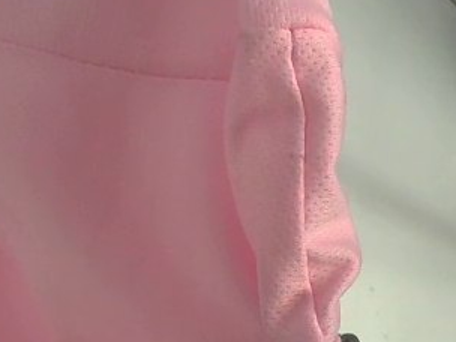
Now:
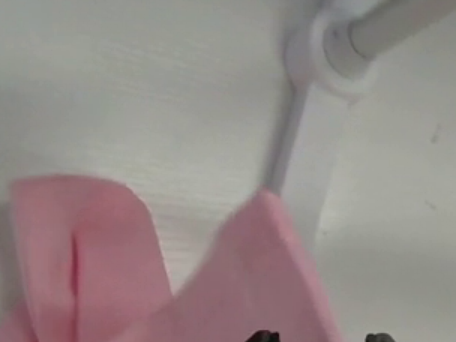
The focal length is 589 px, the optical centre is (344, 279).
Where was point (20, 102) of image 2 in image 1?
out of view
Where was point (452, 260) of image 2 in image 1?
hidden
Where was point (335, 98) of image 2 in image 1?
out of view
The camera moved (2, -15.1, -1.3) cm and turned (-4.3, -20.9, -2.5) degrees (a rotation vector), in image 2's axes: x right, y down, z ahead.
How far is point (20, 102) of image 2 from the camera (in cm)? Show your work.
In image 1: out of view, so can't triangulate
Depth by eye ≈ 28.5 cm
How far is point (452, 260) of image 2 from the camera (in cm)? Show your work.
In image 1: hidden, so can't triangulate
Depth by eye ≈ 43.4 cm
